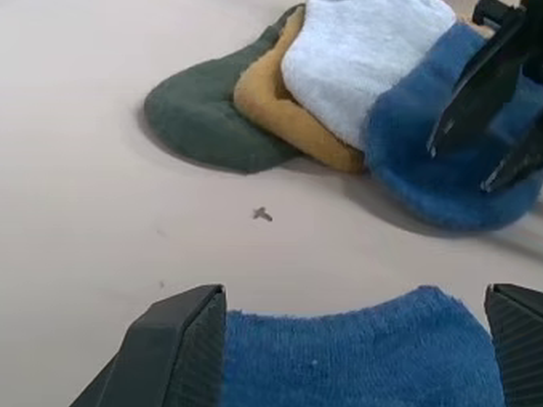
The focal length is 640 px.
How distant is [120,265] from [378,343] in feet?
0.273

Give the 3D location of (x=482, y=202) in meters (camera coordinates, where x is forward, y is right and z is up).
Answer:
(0.239, 0.081, 0.000)

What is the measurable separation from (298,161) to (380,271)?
0.230 ft

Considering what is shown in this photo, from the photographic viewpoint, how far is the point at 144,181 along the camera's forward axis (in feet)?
0.778

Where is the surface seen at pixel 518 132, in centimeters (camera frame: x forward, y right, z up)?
(26.5, 10.4, 3.0)

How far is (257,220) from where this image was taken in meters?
0.225

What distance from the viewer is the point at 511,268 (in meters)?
0.217

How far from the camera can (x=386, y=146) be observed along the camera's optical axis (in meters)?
0.247

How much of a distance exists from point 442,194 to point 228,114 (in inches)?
3.64

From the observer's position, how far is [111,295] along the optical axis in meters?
0.187

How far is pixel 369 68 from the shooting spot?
273 mm

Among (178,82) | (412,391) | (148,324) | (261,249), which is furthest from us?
(178,82)

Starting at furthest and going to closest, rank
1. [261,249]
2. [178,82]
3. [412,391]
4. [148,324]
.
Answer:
1. [178,82]
2. [261,249]
3. [412,391]
4. [148,324]

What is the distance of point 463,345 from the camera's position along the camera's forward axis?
178 mm

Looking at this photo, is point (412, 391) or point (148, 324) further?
point (412, 391)

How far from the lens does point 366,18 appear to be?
314 mm

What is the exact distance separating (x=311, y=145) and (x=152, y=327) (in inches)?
7.23

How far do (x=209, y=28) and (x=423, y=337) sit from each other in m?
0.230

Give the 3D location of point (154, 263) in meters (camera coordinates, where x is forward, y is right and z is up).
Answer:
(0.201, -0.037, -0.019)

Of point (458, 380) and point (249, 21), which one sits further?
point (249, 21)

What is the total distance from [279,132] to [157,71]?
0.268ft

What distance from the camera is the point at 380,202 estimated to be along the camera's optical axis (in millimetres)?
243
